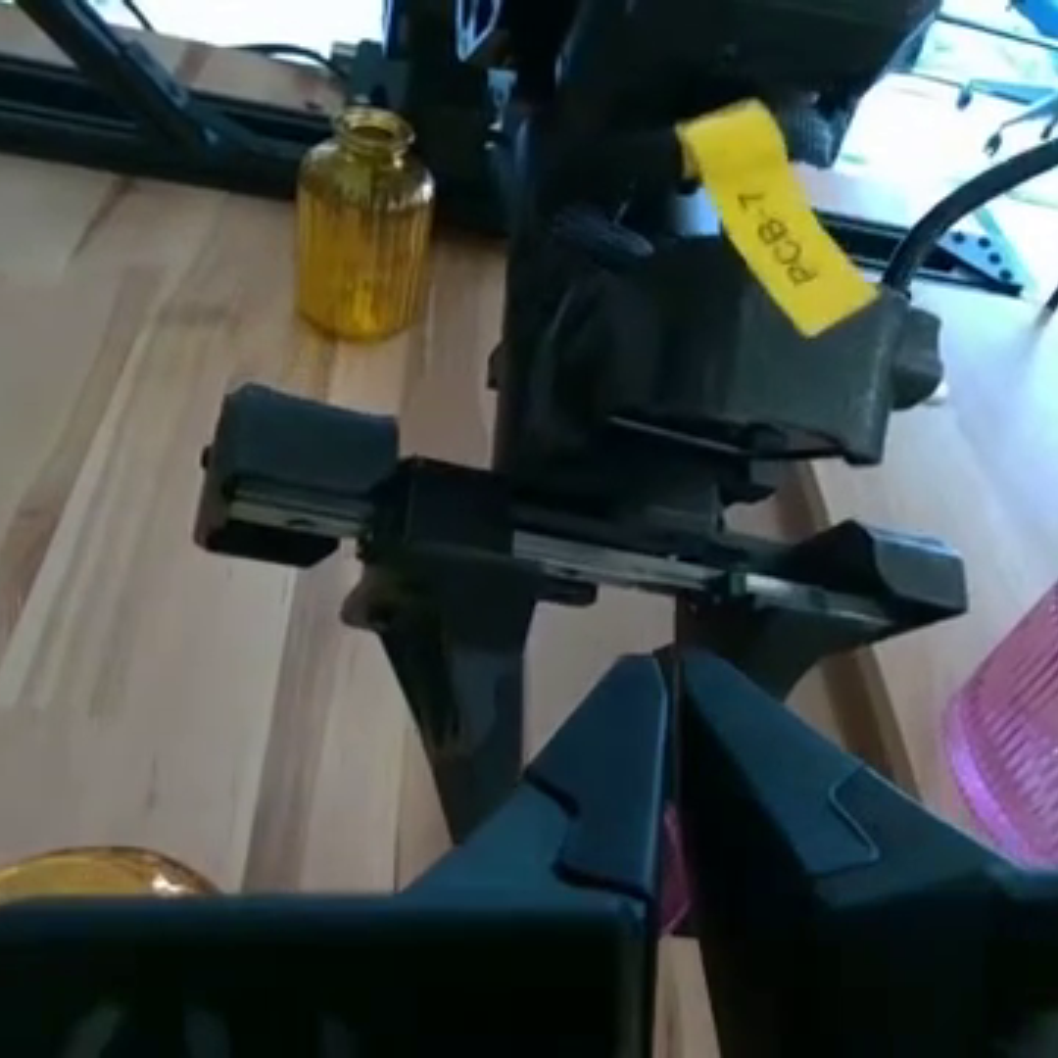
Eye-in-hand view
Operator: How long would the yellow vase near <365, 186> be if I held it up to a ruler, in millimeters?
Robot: 103 mm
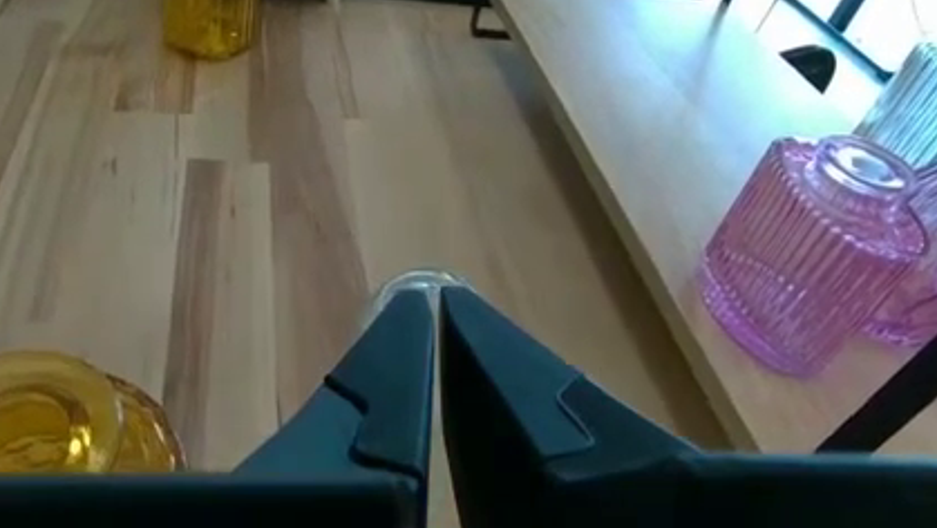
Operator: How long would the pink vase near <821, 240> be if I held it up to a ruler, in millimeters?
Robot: 87 mm
